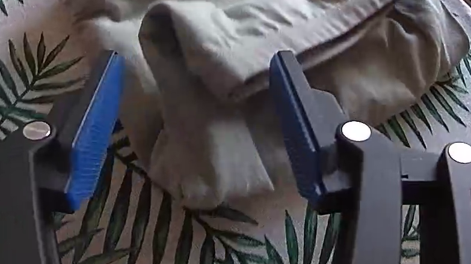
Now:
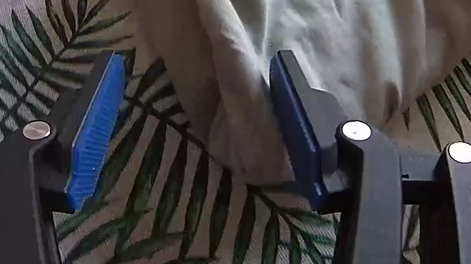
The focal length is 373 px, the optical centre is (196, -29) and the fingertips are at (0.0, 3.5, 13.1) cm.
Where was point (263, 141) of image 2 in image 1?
[204, 169]
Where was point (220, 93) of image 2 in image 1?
[163, 128]
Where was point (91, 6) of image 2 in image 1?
[48, 51]
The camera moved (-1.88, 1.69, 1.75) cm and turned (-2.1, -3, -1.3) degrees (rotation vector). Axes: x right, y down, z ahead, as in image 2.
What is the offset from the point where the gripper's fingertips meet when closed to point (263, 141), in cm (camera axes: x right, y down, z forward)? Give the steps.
In image 1: (204, 169)
Lens distortion: too large to triangulate
Depth: about 11.0 cm
Right of the camera: about 2.2 cm
Down from the camera: about 5.5 cm
Offset = (right, down, depth) - fingertips = (2.2, 5.5, 11.0) - (0.0, 3.5, 13.1) = (2.2, 2.0, -2.1) cm
Between the fingers? maybe
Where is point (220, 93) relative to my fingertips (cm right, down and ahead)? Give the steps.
In image 1: (163, 128)
Lens distortion: too large to triangulate
Depth: about 13.1 cm
Right of the camera: about 0.9 cm
Down from the camera: about 4.5 cm
Offset = (right, down, depth) - fingertips = (0.9, 4.5, 13.1) - (0.0, 3.5, 13.1) = (0.9, 1.0, 0.0) cm
Between the fingers? yes
